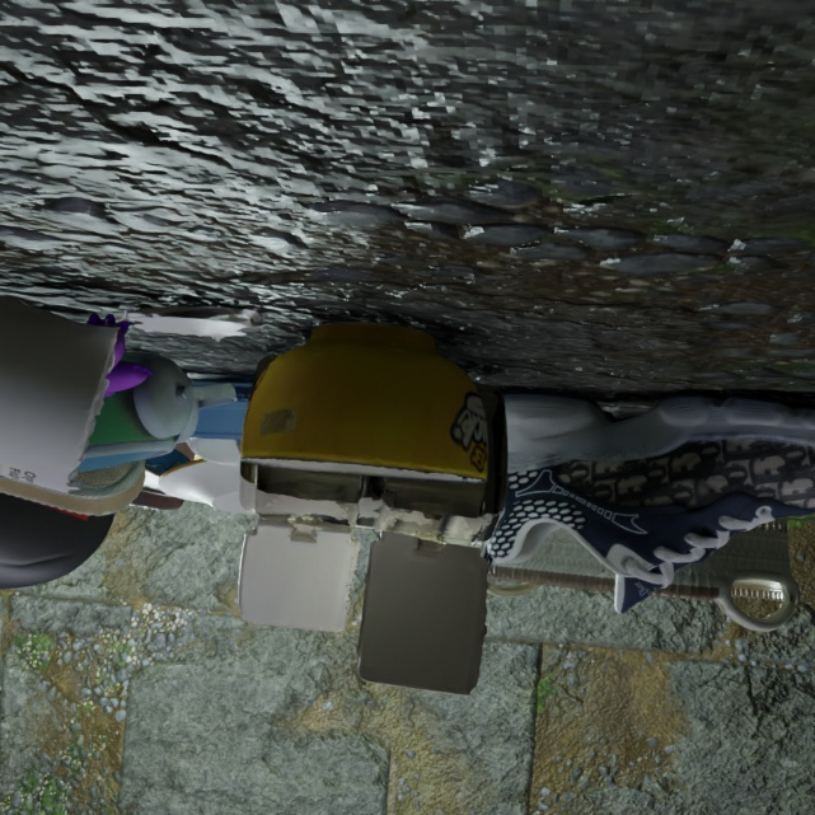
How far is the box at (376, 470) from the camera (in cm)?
64.3
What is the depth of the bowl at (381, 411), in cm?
55.1
